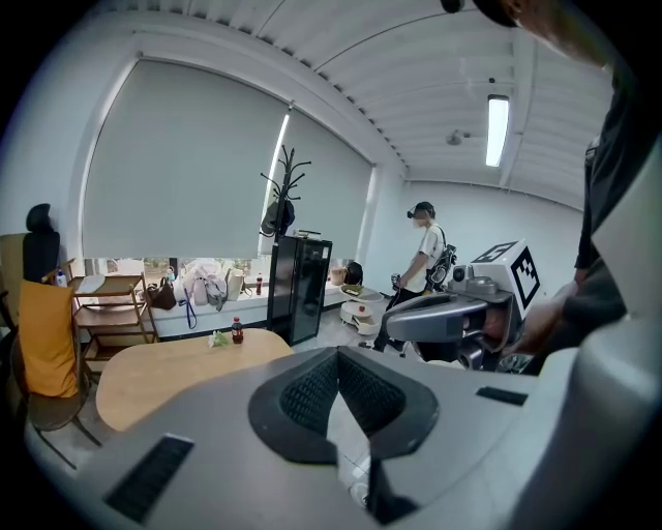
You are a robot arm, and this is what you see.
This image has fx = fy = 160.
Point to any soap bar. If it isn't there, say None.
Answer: None
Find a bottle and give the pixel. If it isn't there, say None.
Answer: (x=237, y=330)
